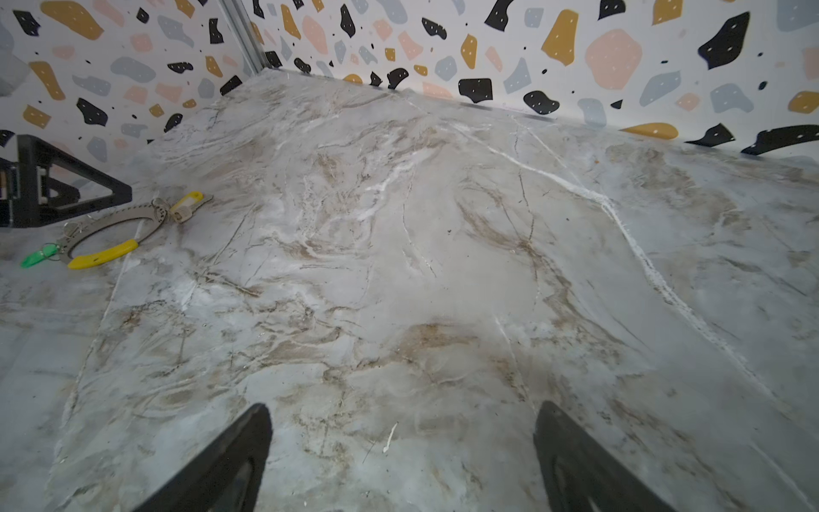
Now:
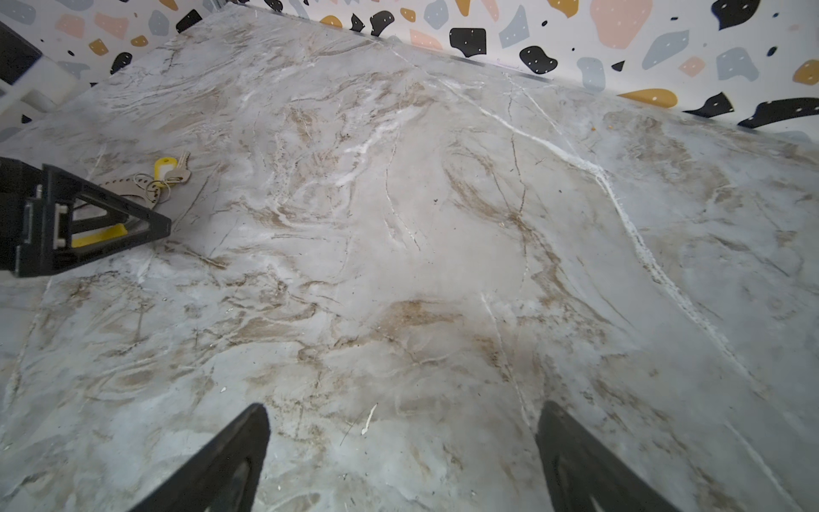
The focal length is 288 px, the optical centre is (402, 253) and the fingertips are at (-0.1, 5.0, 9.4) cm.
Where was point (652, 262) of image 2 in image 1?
[663, 284]
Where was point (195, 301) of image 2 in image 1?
[231, 327]
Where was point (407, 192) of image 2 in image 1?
[423, 224]
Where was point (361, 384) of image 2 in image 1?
[382, 403]
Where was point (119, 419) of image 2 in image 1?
[161, 435]
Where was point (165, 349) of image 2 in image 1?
[203, 370]
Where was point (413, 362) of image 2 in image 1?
[431, 382]
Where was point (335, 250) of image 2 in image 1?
[357, 278]
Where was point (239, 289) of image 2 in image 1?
[270, 315]
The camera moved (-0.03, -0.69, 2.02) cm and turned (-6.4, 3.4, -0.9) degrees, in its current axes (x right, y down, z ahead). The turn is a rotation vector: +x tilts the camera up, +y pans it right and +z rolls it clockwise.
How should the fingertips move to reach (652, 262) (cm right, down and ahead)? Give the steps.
Match in image 1: (663, 284)
Lens distortion: small
Corrected for the turn = (663, 284) rotated by (6.4, -3.4, 0.9) degrees = (632, 255)
Parallax in x = 632 - 652 = -20 px
Pixels from centre = 632 - 402 = 230 px
Depth = (focal length * move right - pixels from centre * move ahead) / parallax = (288 * (-0.03) - 230 * 2.02) / (-20) = (-8.64 - 464.6) / (-20) = -473.24 / (-20) = 23.7 cm
Right of the camera = (x - centre x) * depth / focal length = (652 - 402) * 23.7 / 288 = 20.6 cm
Down from the camera = (y - centre y) * depth / focal length = (262 - 253) * 23.7 / 288 = 0.7 cm
Offset = (right, down, depth) - fingertips = (20.6, 0.7, 23.7) - (-0.1, 5.0, 9.4) = (20.7, -4.3, 14.3) cm
Would closing now pinch that exact spot? no
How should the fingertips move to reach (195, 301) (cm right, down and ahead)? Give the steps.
Match in image 1: (231, 327)
Lens distortion: small
Corrected for the turn = (231, 327) rotated by (6.4, -3.4, 0.9) degrees = (210, 293)
Parallax in x = 210 - 195 = 15 px
Pixels from centre = 210 - 402 = -192 px
Depth = (focal length * move right - pixels from centre * move ahead) / parallax = (288 * (-0.03) - (-192) * 2.02) / 15 = (-8.64 - (-387.84)) / 15 = 379.2 / 15 = 25.3 cm
Right of the camera ≈ -18.3 cm
Down from the camera ≈ 4.0 cm
Offset = (right, down, depth) - fingertips = (-18.3, 4.0, 25.3) - (-0.1, 5.0, 9.4) = (-18.2, -1.0, 15.9) cm
Would closing now pinch that exact spot? no
